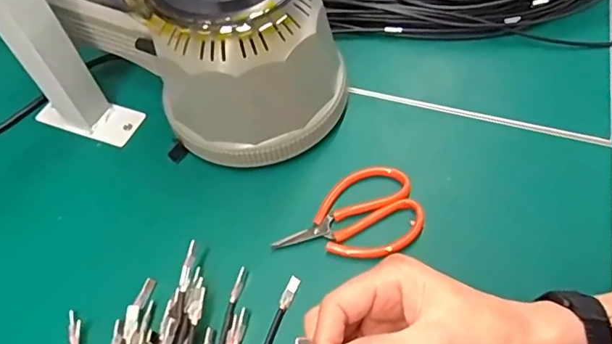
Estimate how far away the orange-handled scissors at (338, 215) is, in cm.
39.5
